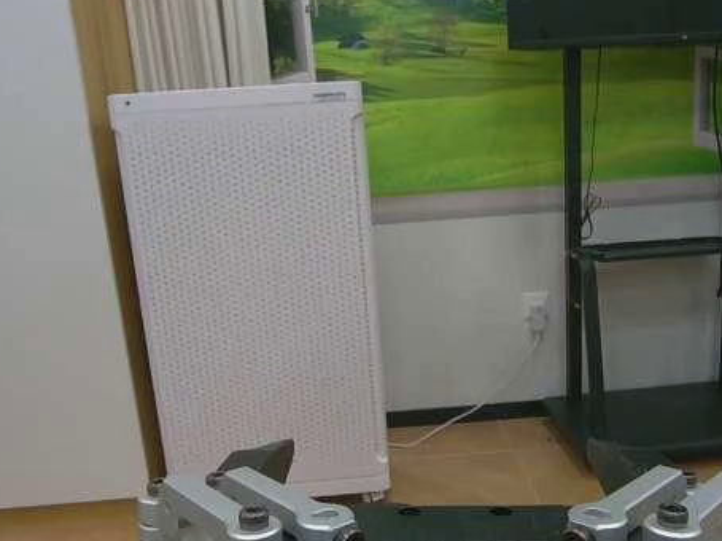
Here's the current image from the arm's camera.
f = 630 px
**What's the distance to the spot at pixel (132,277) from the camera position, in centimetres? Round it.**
The spot at pixel (132,277) sits about 157 centimetres away.

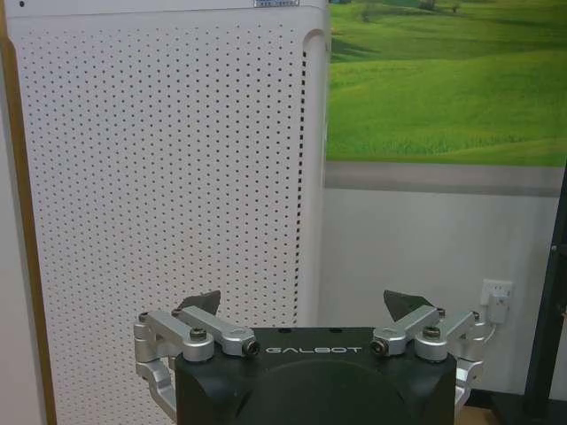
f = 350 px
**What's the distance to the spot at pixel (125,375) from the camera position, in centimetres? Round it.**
The spot at pixel (125,375) sits about 70 centimetres away.

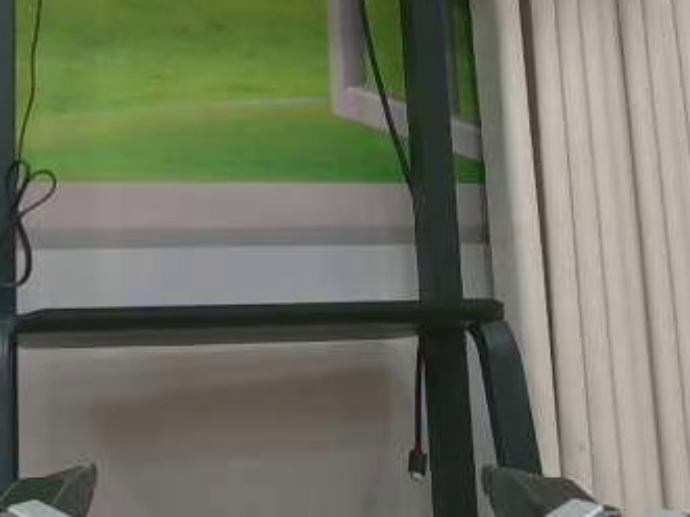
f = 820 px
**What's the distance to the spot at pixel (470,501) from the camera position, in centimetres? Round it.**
The spot at pixel (470,501) sits about 96 centimetres away.

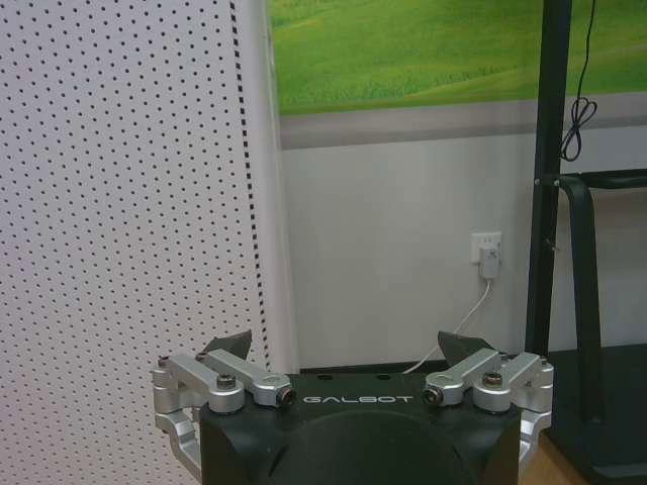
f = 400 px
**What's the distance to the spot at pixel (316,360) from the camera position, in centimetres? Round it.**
The spot at pixel (316,360) sits about 116 centimetres away.

